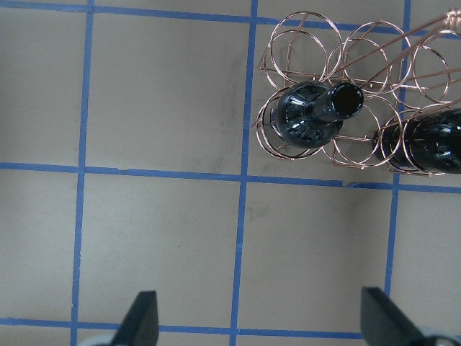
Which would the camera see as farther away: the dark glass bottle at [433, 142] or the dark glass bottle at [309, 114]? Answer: Farther: the dark glass bottle at [433, 142]
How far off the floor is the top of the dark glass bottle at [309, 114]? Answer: It reaches 25.3 centimeters.
